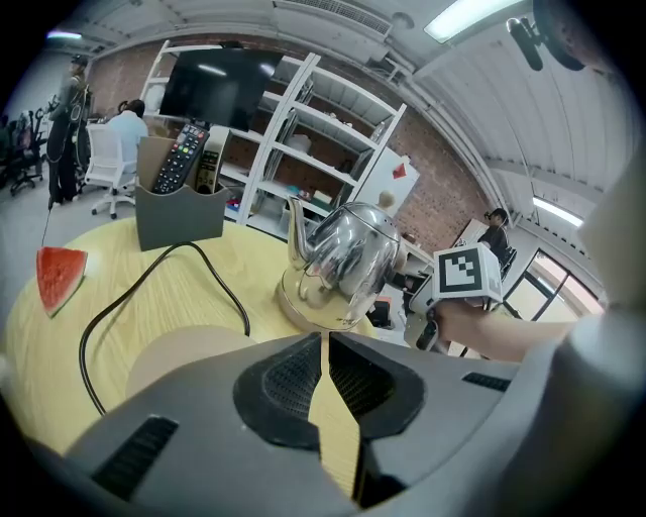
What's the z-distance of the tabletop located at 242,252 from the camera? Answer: Somewhere near 28.6 cm.
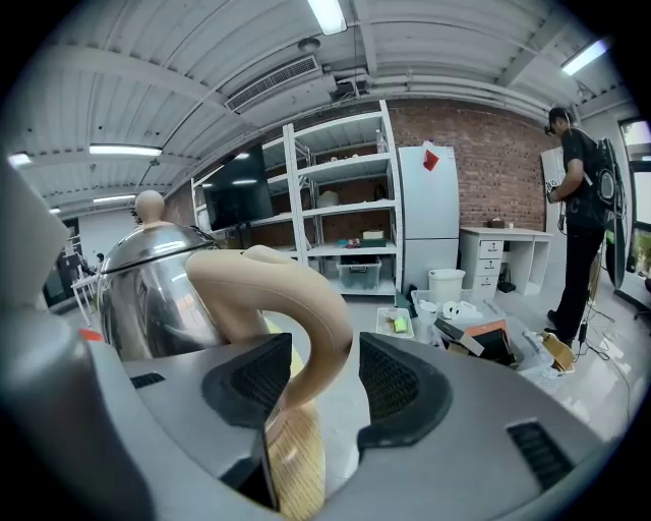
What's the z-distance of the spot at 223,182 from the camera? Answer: Somewhere near 149.3 cm.
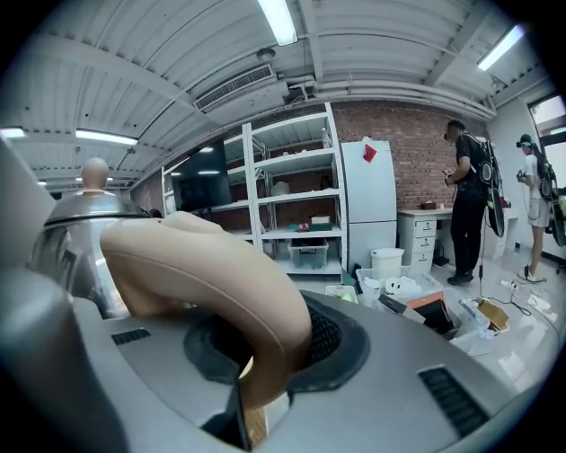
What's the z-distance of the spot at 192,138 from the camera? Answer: Somewhere near 250.4 cm.
